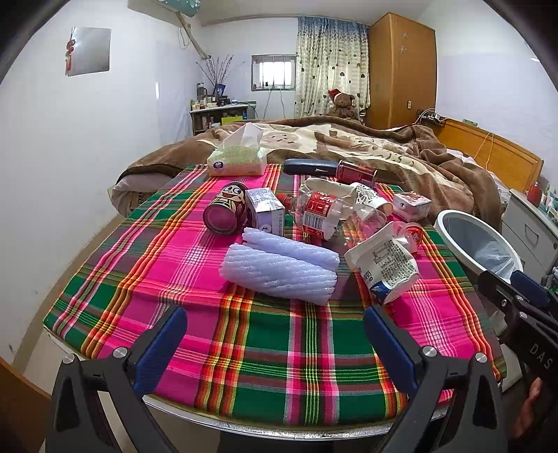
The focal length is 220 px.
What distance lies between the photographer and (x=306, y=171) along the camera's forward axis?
49.6 cm

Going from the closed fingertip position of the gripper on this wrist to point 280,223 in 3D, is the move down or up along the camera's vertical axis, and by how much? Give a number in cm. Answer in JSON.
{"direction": "up", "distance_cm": 6.1}

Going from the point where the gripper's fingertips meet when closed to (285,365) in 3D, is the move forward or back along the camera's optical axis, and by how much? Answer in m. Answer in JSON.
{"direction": "forward", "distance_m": 0.024}

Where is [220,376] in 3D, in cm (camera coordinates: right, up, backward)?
(-4.5, -10.5, -14.3)

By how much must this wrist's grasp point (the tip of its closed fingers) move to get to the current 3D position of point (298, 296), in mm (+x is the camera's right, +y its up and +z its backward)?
(20, -13, -65)

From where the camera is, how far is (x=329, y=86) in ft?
6.88

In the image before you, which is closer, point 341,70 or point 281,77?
point 341,70

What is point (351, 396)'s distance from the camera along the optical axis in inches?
5.05

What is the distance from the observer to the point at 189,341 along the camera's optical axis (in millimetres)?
168

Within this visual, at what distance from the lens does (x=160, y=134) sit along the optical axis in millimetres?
1617

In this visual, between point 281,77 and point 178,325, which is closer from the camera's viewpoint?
point 178,325

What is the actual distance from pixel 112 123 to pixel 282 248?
163.9 cm

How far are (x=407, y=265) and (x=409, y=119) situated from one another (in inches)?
87.96

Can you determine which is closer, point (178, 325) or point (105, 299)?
point (178, 325)

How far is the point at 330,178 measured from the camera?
480 mm

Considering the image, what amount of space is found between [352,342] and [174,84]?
250.4 cm

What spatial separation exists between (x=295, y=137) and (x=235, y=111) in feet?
5.09

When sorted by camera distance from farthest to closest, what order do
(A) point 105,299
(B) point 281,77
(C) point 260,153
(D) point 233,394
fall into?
1. (B) point 281,77
2. (C) point 260,153
3. (A) point 105,299
4. (D) point 233,394

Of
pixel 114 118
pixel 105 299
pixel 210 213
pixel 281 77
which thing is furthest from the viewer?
pixel 281 77

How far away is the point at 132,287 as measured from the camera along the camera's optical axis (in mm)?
211

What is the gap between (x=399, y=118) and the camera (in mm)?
1601

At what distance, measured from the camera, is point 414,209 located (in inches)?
12.25

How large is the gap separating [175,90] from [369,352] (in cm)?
252.0

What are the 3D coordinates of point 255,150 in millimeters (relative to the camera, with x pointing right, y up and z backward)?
(-51, 226, -478)

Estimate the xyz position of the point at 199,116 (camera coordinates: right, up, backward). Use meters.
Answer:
(-0.930, 1.538, -2.123)

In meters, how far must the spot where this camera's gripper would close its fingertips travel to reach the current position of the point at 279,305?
0.08

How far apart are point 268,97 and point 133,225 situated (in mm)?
2711
